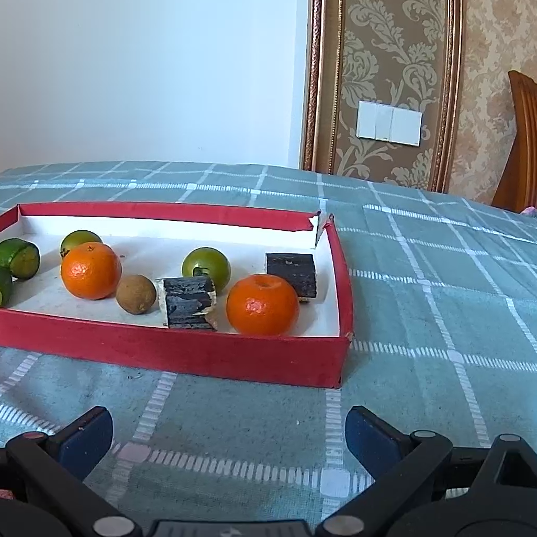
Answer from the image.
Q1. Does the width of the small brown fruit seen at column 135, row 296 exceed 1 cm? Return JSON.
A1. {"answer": true}

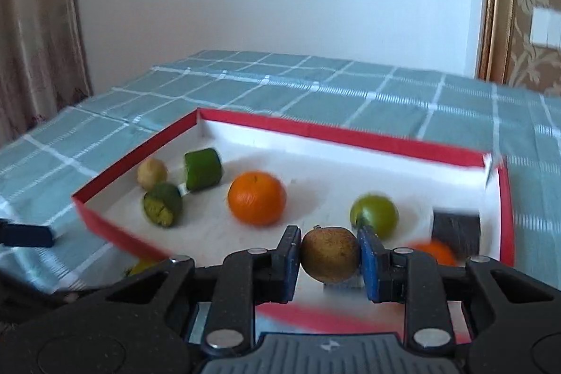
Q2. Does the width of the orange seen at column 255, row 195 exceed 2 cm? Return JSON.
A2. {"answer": true}

